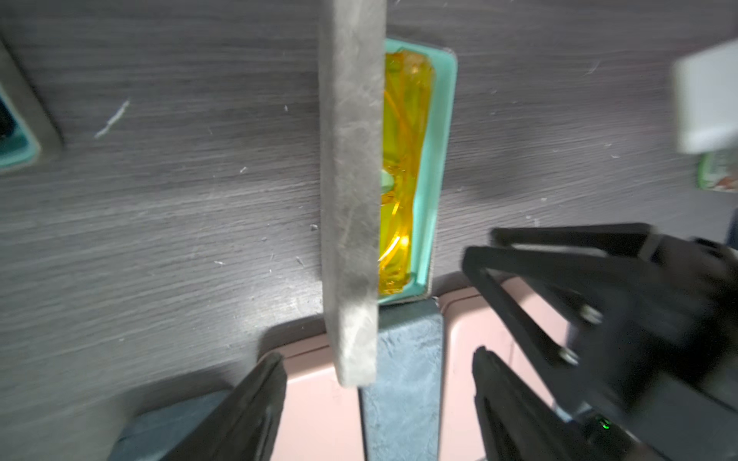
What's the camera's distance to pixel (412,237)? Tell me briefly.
Estimated at 19.7 cm.
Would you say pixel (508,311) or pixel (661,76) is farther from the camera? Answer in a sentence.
That would be pixel (661,76).
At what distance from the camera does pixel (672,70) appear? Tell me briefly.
25.9 cm, roughly.
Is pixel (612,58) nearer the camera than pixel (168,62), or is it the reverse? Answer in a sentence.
The closer one is pixel (168,62).
